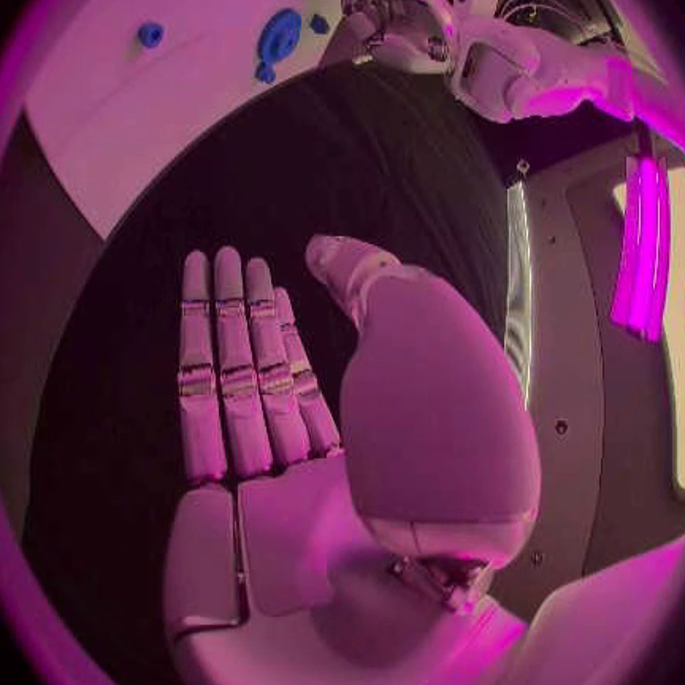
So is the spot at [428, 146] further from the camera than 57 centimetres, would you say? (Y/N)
Y

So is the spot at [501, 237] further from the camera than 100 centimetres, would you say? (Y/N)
Y

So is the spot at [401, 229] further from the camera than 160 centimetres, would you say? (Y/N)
N

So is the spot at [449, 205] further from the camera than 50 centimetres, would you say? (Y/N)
Y

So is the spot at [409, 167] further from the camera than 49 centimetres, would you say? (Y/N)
Y

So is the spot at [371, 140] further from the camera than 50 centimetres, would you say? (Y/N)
Y

